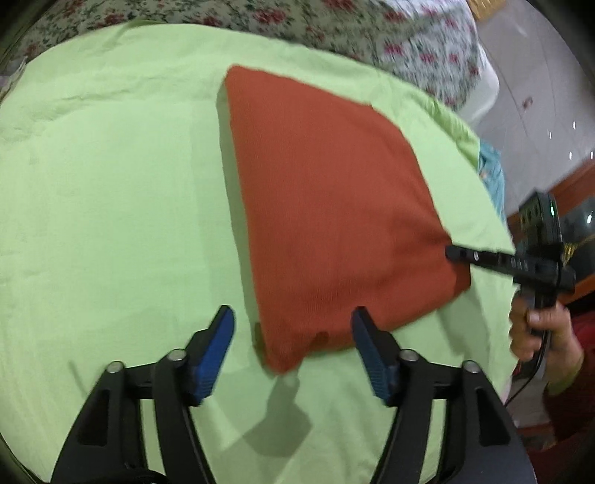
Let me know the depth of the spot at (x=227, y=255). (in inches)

6.1 inches

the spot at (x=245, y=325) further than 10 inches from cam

no

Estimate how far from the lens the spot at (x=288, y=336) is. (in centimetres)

13.2 centimetres

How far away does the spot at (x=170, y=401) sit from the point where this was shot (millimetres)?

50 millimetres

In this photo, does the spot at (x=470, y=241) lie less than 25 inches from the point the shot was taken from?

yes

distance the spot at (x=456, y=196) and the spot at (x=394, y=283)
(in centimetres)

32.4 centimetres

